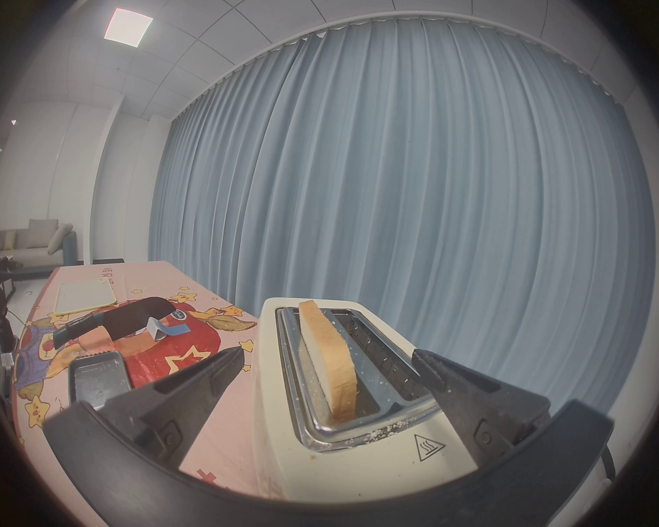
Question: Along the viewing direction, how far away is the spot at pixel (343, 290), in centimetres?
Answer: Approx. 86.6 centimetres.

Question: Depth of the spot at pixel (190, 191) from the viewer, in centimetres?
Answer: Approx. 153.6 centimetres.

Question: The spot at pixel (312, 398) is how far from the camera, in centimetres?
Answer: Approx. 7.7 centimetres.

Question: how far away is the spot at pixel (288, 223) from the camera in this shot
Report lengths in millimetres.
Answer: Approx. 1030 millimetres.

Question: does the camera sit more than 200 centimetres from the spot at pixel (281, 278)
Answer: No.

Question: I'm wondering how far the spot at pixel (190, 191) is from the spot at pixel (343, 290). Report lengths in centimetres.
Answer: Approx. 191.7 centimetres.

